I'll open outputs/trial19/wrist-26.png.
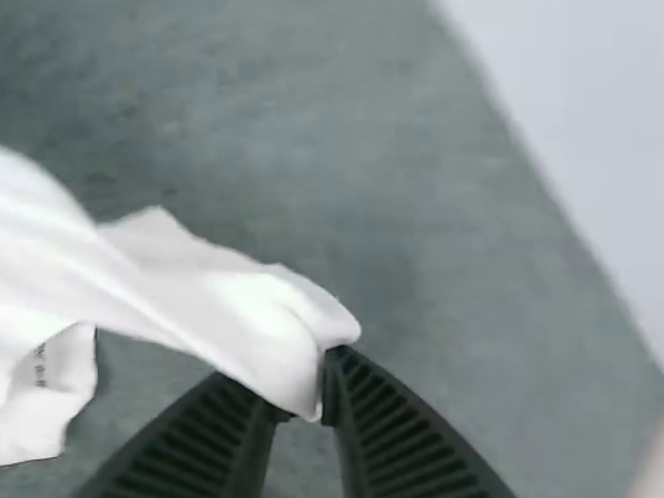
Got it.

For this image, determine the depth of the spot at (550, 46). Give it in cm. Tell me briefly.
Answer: Maybe 35.6 centimeters.
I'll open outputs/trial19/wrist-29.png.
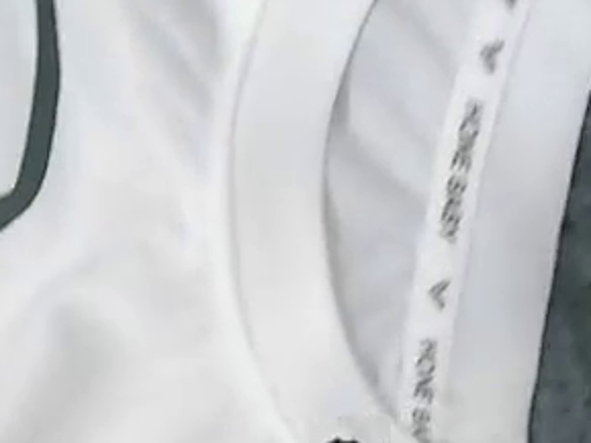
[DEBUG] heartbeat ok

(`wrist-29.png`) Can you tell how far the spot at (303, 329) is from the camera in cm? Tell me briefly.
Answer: Roughly 18.4 centimeters.
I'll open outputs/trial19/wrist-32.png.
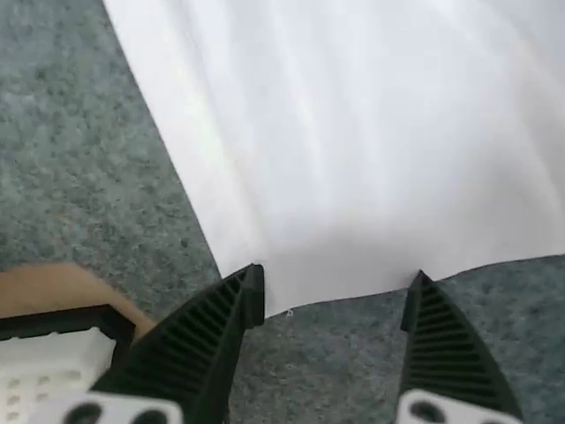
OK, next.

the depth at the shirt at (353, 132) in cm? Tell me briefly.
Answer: Close to 10.7 centimeters.
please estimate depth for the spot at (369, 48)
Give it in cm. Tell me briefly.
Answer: Its depth is about 9.8 centimeters.
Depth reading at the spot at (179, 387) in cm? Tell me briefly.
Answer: Roughly 8.2 centimeters from the viewpoint.
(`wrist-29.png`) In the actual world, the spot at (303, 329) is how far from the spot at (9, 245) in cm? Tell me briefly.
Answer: The distance is about 5.7 centimeters.
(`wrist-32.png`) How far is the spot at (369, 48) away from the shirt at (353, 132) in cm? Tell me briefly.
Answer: About 2.1 centimeters.
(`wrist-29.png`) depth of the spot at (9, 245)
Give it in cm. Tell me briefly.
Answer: Close to 18.5 centimeters.
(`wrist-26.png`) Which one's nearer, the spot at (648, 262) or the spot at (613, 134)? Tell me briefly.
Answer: The spot at (613, 134) is closer.
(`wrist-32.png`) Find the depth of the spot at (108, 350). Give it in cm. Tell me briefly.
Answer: Its depth is about 13.7 centimeters.
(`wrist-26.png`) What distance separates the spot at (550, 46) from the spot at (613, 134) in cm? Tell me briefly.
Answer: 7.5 centimeters or so.
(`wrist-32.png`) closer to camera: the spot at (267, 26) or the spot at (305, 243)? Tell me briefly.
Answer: Should be the spot at (267, 26).
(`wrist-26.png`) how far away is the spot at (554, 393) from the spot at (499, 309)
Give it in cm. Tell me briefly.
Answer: Roughly 9.3 centimeters in a straight line.
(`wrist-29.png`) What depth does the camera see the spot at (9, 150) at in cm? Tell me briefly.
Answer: Maybe 18.8 centimeters.
